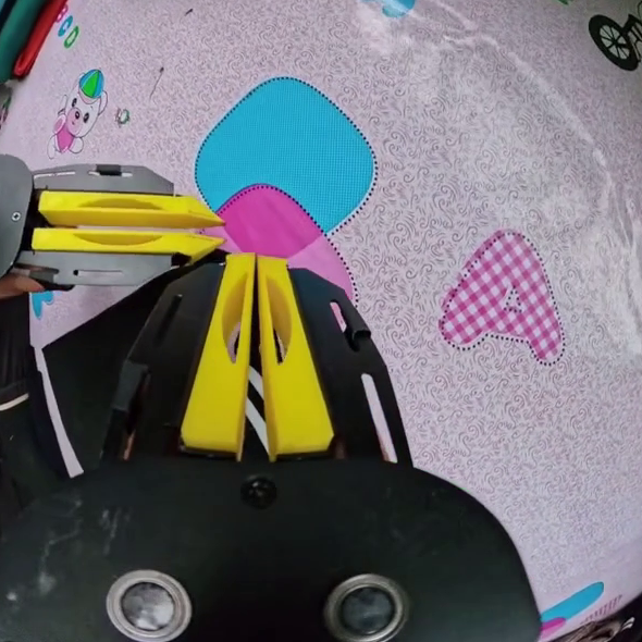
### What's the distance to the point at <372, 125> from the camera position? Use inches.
7.9 in.

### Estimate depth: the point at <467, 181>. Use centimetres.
19.7 cm.

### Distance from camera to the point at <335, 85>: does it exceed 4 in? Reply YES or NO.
YES

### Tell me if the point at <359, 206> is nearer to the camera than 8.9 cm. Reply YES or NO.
NO

